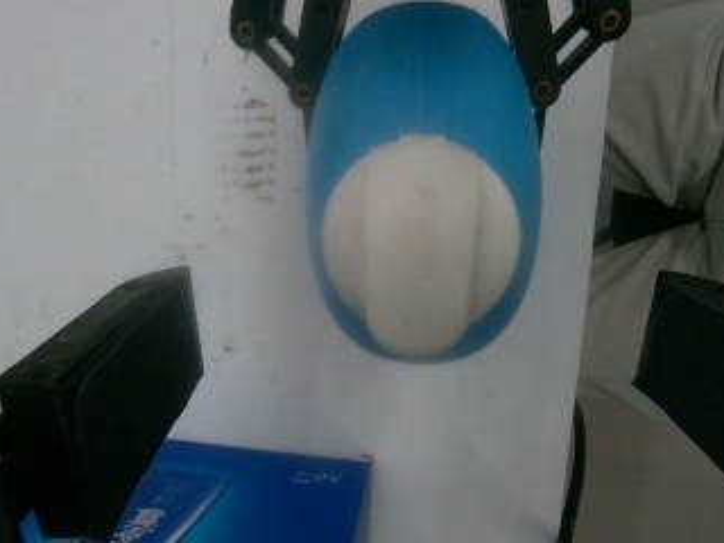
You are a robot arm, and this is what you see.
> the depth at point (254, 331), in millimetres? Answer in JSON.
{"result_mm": 370}
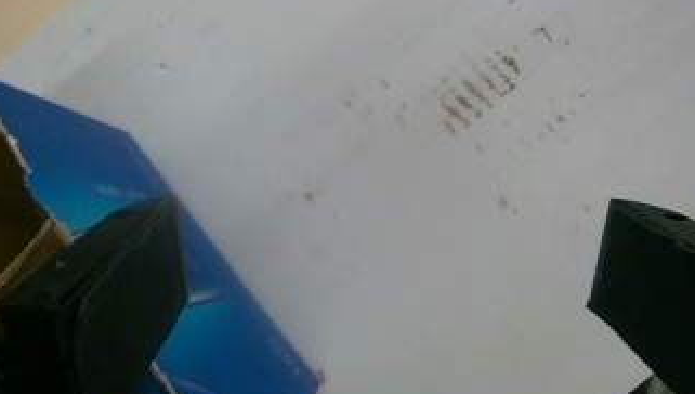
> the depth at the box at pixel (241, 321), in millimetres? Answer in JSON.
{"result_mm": 302}
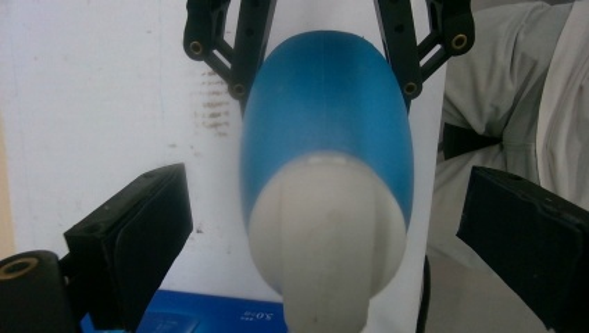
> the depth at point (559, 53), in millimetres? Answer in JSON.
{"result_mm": 363}
